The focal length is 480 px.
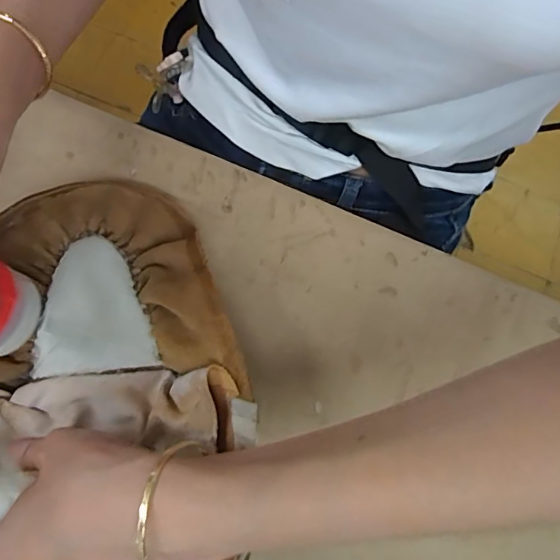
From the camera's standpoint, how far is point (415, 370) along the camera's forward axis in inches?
12.17

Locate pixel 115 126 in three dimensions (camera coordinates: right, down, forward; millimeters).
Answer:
(-120, -112, 328)

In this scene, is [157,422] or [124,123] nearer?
[157,422]

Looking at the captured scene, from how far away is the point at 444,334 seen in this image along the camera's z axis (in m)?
0.316

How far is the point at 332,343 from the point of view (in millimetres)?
308

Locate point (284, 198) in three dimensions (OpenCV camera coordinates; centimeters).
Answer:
(0.1, -5.8, 32.6)

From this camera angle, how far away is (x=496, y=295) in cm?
32.4

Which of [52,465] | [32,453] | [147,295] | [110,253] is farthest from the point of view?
[110,253]

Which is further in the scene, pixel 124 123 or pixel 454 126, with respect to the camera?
pixel 124 123

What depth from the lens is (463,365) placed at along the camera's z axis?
0.312 m

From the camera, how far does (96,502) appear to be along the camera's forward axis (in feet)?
0.589

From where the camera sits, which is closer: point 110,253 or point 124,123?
point 110,253

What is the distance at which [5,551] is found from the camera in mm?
190

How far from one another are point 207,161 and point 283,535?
236 millimetres

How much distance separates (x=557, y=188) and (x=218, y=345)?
47.56 inches

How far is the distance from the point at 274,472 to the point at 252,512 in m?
0.015

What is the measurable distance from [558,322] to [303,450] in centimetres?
21.1

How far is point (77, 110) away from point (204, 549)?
0.292m

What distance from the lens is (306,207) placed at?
1.074ft

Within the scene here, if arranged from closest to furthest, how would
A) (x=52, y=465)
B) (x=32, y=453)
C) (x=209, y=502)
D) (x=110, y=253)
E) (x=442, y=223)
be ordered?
1. (x=209, y=502)
2. (x=52, y=465)
3. (x=32, y=453)
4. (x=110, y=253)
5. (x=442, y=223)

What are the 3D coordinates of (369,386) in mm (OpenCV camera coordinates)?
(51, 62, 303)

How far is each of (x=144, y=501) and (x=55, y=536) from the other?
4.1cm

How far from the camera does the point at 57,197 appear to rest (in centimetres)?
29.5
